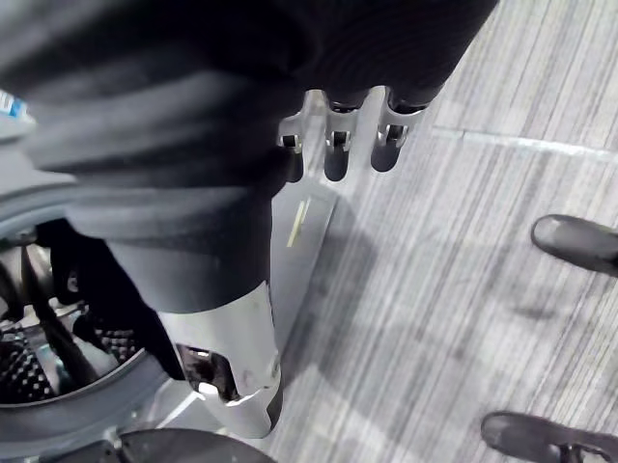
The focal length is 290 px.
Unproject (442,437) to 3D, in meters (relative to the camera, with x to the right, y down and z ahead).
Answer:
(0.258, 0.359, 0.528)

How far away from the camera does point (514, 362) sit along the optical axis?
1.598ft

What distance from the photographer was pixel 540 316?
47.6 centimetres

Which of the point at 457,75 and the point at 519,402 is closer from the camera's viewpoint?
the point at 519,402

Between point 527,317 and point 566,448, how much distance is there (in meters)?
0.196

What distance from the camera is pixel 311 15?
1.90 inches

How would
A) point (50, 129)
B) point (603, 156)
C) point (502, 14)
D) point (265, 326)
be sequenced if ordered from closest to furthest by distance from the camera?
point (50, 129) < point (265, 326) < point (603, 156) < point (502, 14)

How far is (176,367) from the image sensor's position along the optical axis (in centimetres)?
45.5

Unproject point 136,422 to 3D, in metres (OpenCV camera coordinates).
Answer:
(-0.252, 0.278, 0.442)

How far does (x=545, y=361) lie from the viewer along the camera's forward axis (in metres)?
0.466

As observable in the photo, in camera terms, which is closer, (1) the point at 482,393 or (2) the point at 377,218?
(1) the point at 482,393

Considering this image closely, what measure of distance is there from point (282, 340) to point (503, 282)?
1.541 feet

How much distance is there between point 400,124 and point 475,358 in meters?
0.537

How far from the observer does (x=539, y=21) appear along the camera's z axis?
0.514 metres

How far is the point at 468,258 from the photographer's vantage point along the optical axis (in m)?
0.540

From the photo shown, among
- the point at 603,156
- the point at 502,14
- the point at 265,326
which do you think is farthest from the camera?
the point at 502,14

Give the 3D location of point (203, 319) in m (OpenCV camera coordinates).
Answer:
(-0.021, 0.017, 0.063)

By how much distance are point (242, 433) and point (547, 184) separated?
61.3 cm

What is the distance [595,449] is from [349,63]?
0.648 m

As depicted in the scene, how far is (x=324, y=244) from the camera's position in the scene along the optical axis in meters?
0.702

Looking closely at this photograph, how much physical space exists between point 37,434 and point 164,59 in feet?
1.679

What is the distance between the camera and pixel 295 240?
24.19 inches

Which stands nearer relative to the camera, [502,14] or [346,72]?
[346,72]
